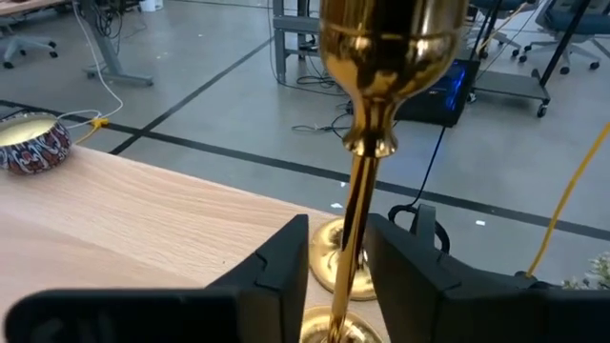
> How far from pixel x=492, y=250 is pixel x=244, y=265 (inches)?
63.1
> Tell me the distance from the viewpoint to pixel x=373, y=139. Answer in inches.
2.7
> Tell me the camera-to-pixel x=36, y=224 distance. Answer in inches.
9.3
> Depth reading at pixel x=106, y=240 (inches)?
8.9
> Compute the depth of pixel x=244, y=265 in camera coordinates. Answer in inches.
2.7
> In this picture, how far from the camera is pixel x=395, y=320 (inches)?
3.1
